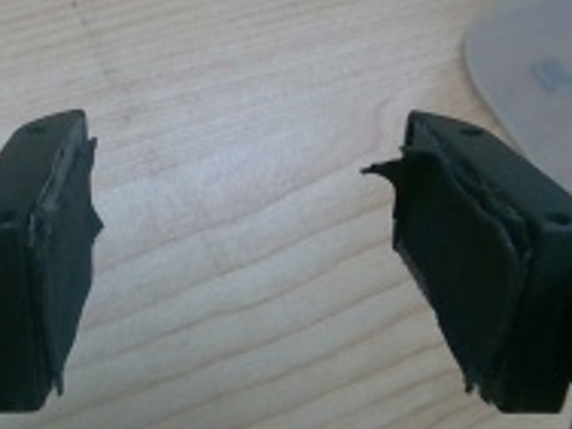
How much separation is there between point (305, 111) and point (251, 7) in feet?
0.127

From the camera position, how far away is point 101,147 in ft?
0.538

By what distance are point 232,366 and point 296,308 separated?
0.068ft

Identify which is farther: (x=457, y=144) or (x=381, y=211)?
(x=381, y=211)

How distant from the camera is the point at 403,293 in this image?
0.168 m

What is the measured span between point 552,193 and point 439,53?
0.127 meters

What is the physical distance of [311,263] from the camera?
6.49 inches

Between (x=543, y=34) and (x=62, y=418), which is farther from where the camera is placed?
(x=543, y=34)

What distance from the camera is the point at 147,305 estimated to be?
15.0 cm

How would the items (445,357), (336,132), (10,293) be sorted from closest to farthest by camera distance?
(10,293) → (445,357) → (336,132)

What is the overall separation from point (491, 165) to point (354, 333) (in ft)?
0.245

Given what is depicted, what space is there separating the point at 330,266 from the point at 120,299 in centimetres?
5.2

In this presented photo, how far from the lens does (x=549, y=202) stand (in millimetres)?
86

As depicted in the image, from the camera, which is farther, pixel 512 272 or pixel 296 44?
pixel 296 44

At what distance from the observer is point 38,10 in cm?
17.7

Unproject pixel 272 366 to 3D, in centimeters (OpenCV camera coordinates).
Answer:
(-0.4, 3.4, 15.1)

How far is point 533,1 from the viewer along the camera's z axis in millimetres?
177

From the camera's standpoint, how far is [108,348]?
0.143 metres

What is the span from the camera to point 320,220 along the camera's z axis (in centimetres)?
17.0

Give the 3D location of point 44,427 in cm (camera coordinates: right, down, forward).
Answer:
(-5.0, 4.4, 13.3)

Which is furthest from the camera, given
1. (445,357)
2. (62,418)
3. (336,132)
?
(336,132)

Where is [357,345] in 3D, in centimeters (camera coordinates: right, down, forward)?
(1.6, 3.0, 15.9)
